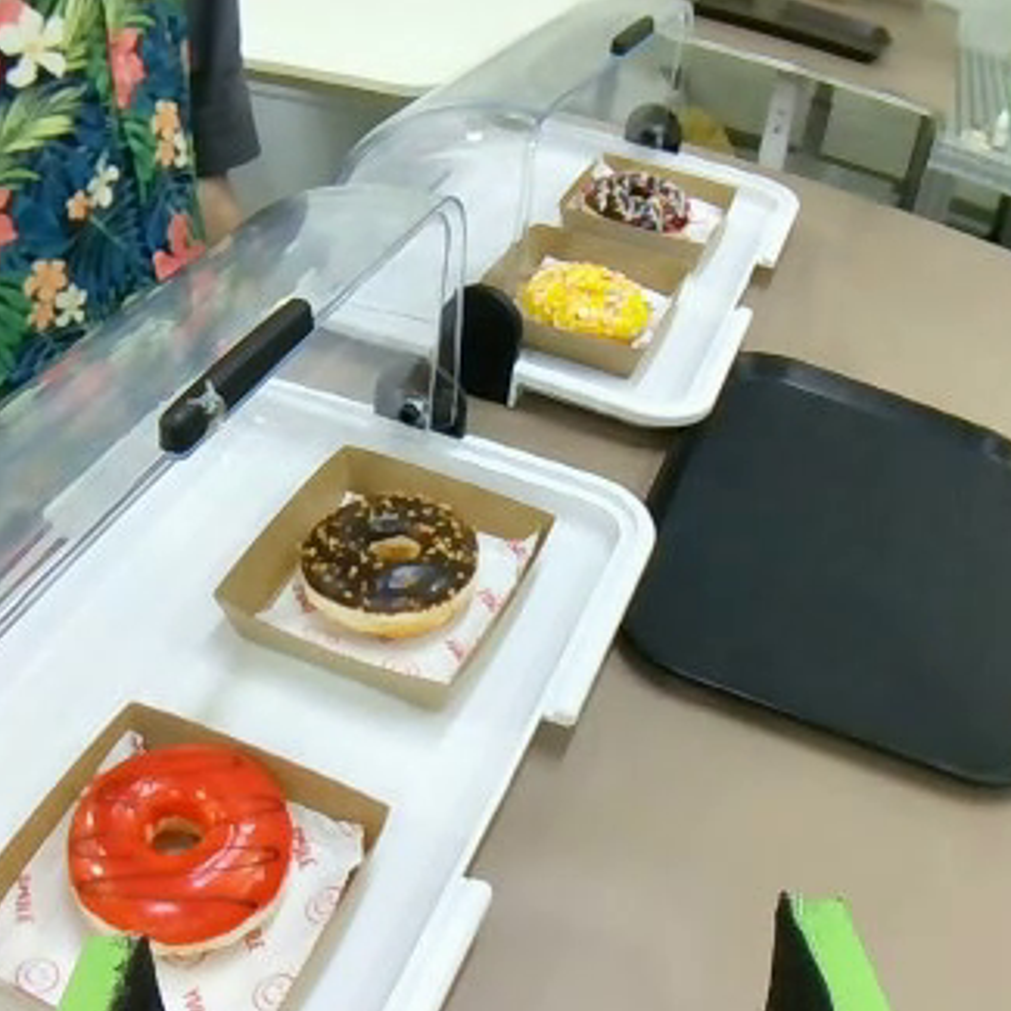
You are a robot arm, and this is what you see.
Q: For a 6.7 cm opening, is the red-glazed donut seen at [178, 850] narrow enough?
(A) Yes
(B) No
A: (B) No
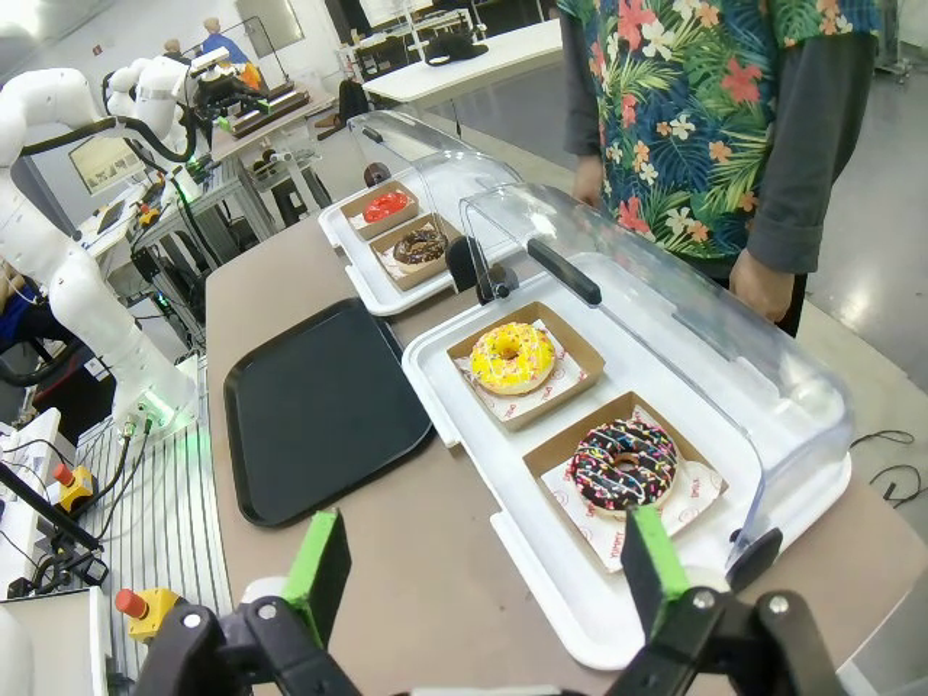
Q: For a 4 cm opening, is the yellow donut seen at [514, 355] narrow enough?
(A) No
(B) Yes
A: (A) No
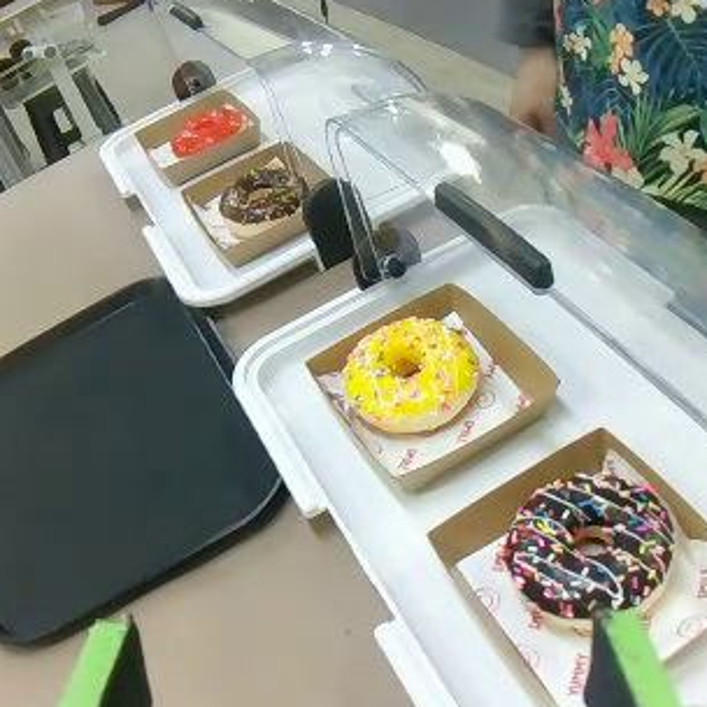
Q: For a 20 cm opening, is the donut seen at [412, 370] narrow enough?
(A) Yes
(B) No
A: (A) Yes
